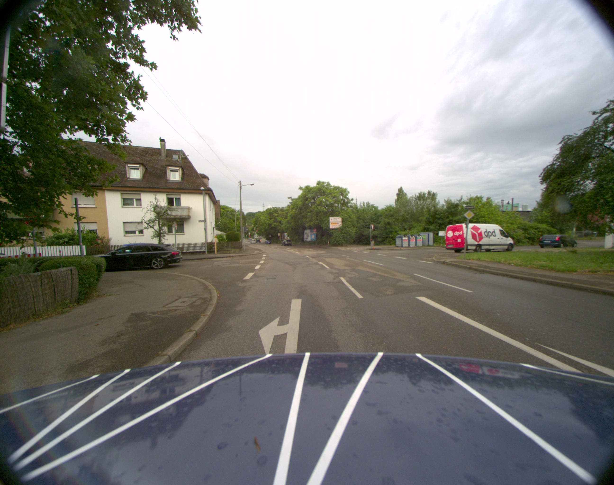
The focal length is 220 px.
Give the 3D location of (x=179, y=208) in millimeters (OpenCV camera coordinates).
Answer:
(-13137, -3642, 21956)

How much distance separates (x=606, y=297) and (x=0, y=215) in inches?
658

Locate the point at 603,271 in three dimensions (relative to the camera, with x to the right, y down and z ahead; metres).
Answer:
(10.44, 0.92, 7.61)

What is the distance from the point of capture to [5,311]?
12.0 feet

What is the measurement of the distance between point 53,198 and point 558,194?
20.7 m

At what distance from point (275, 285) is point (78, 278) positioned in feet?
17.3

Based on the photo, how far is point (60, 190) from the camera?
16.9 ft

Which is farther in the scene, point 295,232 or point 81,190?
point 295,232

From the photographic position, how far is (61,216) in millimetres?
6003

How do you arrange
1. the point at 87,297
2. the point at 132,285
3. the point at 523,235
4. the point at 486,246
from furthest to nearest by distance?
the point at 523,235 → the point at 486,246 → the point at 132,285 → the point at 87,297

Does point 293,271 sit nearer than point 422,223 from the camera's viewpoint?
Yes

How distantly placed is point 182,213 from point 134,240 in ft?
17.8

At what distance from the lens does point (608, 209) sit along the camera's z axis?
9.11 m

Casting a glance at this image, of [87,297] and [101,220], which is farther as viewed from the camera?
[101,220]

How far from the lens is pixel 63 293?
4.58m

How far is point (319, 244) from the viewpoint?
4062 centimetres

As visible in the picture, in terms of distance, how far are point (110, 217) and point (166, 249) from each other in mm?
13872

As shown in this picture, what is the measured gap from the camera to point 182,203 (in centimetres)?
2288

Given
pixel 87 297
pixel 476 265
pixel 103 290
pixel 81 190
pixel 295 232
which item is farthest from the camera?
pixel 295 232

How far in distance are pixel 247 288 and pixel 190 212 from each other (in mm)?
19371

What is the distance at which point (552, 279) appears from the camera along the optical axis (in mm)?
7610

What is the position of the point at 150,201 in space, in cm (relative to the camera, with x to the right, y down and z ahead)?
(-1605, -445, 2192)

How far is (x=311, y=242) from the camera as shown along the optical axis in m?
46.3
